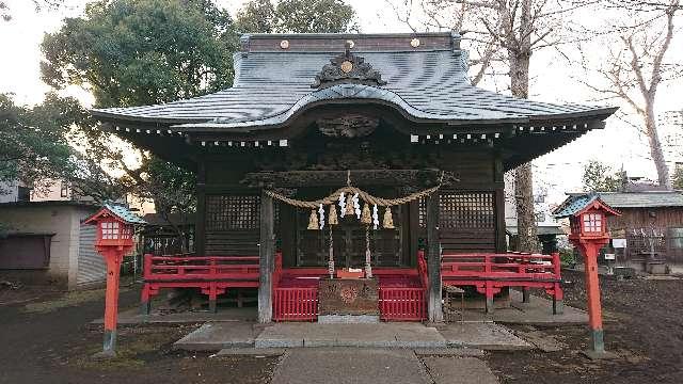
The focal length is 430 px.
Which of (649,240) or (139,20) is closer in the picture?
(139,20)

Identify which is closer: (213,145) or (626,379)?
(626,379)

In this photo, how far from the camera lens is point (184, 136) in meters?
9.92

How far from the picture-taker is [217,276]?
1079 cm

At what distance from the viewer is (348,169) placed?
998 centimetres

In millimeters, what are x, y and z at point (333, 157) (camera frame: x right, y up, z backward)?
(-190, 825, -10266)

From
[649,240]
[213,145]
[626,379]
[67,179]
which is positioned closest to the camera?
[626,379]

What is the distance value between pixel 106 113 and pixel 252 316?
5.94 metres

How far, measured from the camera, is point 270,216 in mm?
9609

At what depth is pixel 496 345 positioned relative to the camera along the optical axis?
313 inches

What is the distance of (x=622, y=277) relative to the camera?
21.2 m

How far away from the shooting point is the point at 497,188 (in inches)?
450

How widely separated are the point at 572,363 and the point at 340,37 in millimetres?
13239

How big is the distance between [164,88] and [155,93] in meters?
0.94

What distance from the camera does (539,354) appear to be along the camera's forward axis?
25.8 ft

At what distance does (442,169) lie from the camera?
10469 mm

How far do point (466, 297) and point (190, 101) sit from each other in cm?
961

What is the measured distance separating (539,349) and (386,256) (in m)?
4.54

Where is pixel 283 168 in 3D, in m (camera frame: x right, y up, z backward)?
(-1.35, 0.56, -10.01)

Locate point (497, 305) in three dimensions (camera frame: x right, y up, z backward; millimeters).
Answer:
(4153, -3019, -11461)

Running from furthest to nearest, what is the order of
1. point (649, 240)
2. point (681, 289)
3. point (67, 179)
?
point (649, 240) → point (67, 179) → point (681, 289)

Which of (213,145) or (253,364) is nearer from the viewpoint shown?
(253,364)

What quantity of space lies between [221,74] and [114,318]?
57.0ft
